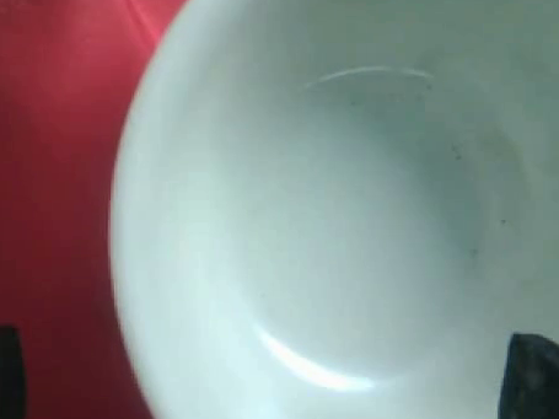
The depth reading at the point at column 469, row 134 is six inches.
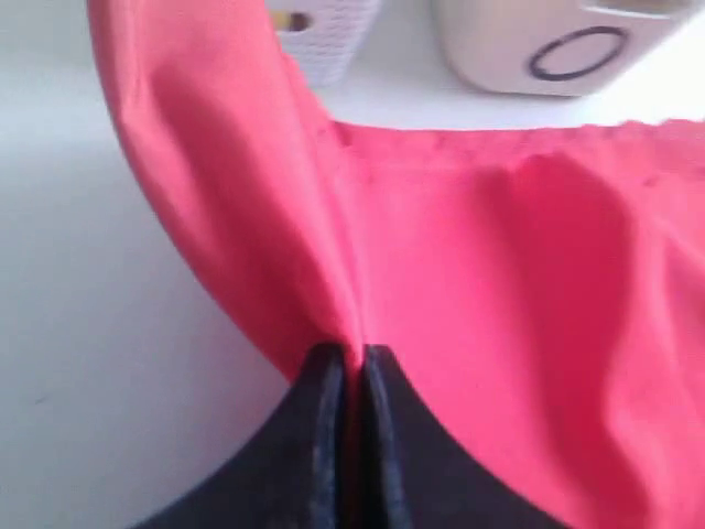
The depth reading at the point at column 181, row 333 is eleven inches.
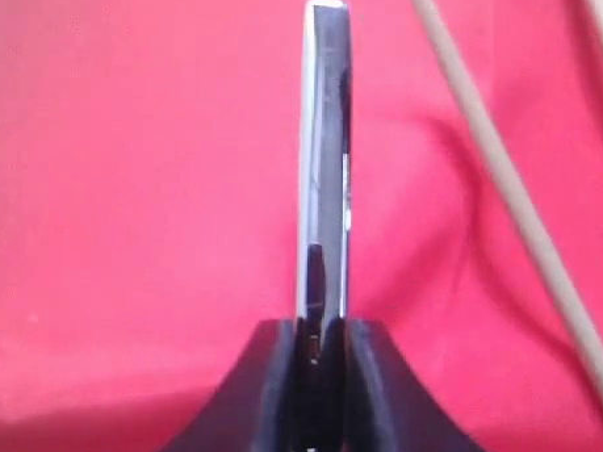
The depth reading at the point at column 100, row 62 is eight inches.
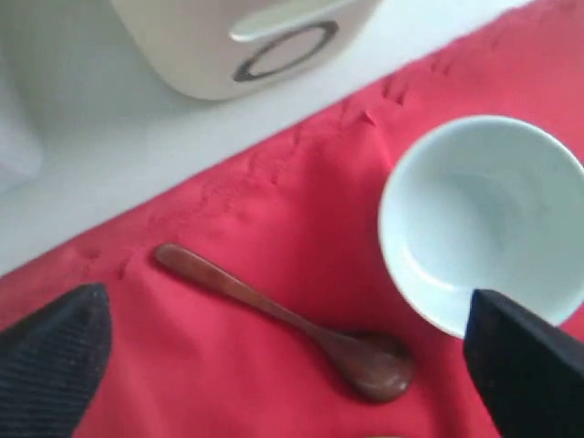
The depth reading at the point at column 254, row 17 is eight inches.
